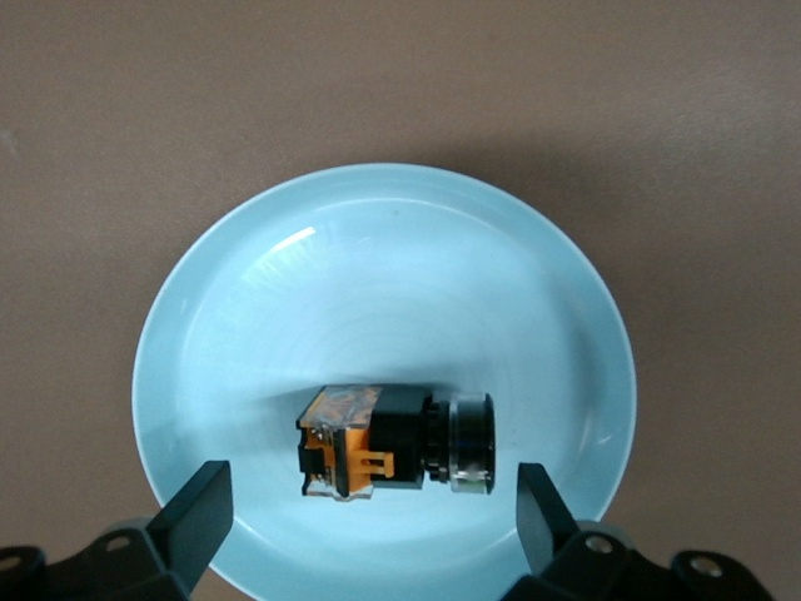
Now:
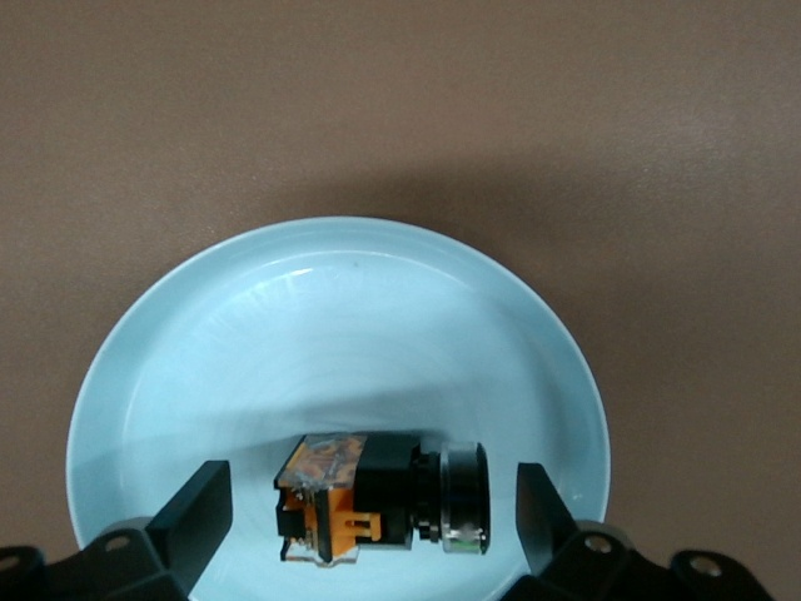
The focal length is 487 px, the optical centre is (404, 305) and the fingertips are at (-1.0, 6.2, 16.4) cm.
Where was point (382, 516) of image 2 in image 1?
[395, 455]
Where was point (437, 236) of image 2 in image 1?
[477, 183]
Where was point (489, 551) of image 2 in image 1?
[494, 492]
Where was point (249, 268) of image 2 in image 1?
[295, 215]
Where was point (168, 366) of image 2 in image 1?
[220, 308]
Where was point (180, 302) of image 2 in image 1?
[232, 246]
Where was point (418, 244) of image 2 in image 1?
[459, 194]
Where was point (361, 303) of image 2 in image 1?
[400, 250]
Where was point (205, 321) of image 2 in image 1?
[254, 265]
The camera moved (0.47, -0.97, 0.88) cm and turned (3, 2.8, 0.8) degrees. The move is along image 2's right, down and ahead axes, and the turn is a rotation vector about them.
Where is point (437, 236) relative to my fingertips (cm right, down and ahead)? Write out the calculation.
Same point in image 1: (477, 183)
Lens distortion: small
Without the rotation = (477, 183) rotated by (-3, -2.8, -0.8) degrees = (451, 210)
Parallax in y = 210 − 236 = -26 px
Pixels from centre = 210 − 305 = -95 px
Depth = (focal length × move down − pixels from centre × move ahead) / parallax = (487 × (-0.97) − (-95) × 0.88) / (-26) = (-472.39 − (-83.6)) / (-26) = -388.79 / (-26) = 15.0 cm
Right of the camera = (x − centre x) × depth / focal length = (437 − 404) × 15.0 / 487 = 1.0 cm
Down from the camera = (y − centre y) × depth / focal length = (236 − 305) × 15.0 / 487 = -2.1 cm
From the fingertips = (right, down, depth) − fingertips = (1.0, -2.1, 15.0) − (-1.0, 6.2, 16.4) = (2.0, -8.3, -1.4) cm
Between the fingers? no
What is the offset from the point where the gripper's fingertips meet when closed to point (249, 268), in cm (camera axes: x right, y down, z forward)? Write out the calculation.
Same point in image 1: (295, 215)
Lens distortion: small
Without the rotation = (295, 215) rotated by (-3, -2.8, -0.8) degrees = (270, 242)
Parallax in y = 242 − 268 = -26 px
Pixels from centre = 242 − 305 = -63 px
Depth = (focal length × move down − pixels from centre × move ahead) / parallax = (487 × (-0.97) − (-63) × 0.88) / (-26) = (-472.39 − (-55.44)) / (-26) = -416.95 / (-26) = 16.0 cm
Right of the camera = (x − centre x) × depth / focal length = (249 − 404) × 16.0 / 487 = -5.1 cm
Down from the camera = (y − centre y) × depth / focal length = (268 − 305) × 16.0 / 487 = -1.2 cm
From the fingertips = (right, down, depth) − fingertips = (-5.1, -1.2, 16.0) − (-1.0, 6.2, 16.4) = (-4.1, -7.4, -0.4) cm
Between the fingers? no
